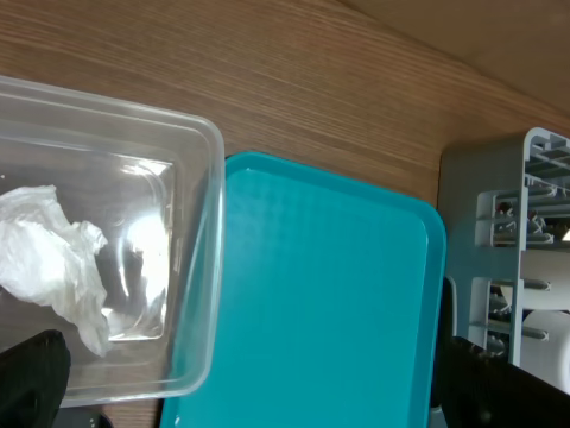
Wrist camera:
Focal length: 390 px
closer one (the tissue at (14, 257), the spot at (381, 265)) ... tissue at (14, 257)
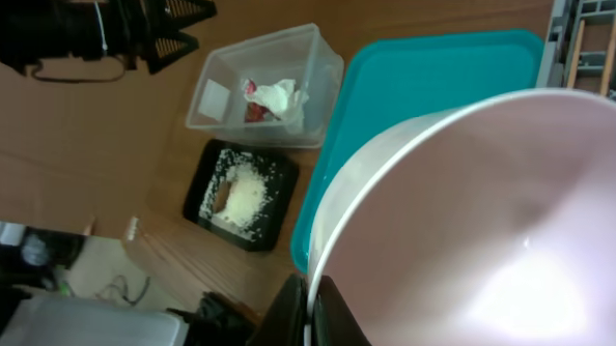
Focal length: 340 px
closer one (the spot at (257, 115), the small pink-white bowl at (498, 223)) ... small pink-white bowl at (498, 223)
